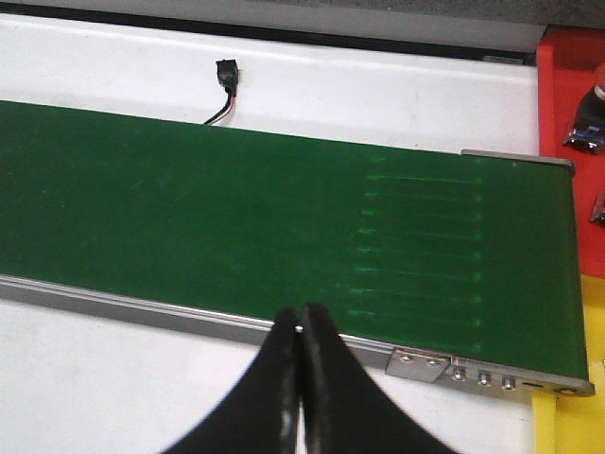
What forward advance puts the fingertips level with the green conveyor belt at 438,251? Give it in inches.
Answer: 7.2 inches.
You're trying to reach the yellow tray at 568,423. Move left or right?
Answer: Right.
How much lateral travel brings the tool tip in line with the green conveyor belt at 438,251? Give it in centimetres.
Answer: Right 8.7 centimetres.
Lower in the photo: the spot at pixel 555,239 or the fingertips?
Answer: The fingertips.
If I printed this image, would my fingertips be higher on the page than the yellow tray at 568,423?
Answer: Yes.
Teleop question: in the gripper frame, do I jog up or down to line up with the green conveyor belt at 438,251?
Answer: Down.
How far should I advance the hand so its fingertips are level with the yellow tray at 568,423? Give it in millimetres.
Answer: 150 millimetres.
